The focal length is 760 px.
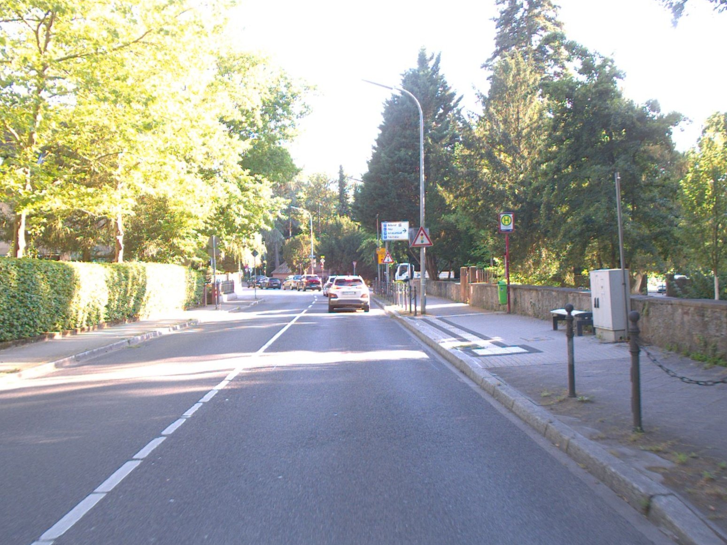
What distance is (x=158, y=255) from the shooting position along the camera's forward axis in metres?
38.1

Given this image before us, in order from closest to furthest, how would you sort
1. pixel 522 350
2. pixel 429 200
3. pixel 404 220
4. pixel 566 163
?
pixel 522 350
pixel 566 163
pixel 429 200
pixel 404 220

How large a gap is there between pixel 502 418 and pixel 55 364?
9493mm

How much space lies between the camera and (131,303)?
86.8 feet

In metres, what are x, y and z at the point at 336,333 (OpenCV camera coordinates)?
(-0.77, 1.64, 21.45)

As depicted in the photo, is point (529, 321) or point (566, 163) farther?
point (566, 163)

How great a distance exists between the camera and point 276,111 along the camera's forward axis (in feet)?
163

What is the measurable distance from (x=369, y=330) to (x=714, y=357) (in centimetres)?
1263

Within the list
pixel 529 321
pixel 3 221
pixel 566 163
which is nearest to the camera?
pixel 529 321

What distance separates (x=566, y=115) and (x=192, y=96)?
37.0 ft

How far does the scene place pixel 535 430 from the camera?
7884mm

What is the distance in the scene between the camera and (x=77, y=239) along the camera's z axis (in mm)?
35076

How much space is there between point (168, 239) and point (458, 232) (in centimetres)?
2050

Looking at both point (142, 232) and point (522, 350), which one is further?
point (142, 232)

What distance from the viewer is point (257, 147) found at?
52835 mm

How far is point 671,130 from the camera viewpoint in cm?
2374

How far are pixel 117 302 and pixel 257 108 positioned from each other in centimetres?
2331

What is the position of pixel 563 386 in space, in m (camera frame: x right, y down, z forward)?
(2.60, 1.41, 9.90)

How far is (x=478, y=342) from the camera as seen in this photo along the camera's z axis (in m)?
15.9

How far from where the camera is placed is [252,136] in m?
51.6

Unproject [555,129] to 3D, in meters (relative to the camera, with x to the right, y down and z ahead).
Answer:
(5.80, -4.12, 22.85)

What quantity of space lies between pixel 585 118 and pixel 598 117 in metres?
0.41
